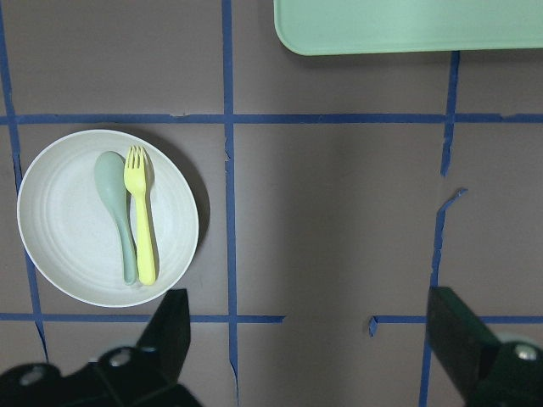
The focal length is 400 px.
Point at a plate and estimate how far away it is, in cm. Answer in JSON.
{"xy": [66, 226], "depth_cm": 45.4}
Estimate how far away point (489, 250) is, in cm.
46.0
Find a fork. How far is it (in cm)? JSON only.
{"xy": [134, 165], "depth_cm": 42.4}
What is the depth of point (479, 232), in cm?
45.5
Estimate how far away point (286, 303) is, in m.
0.48
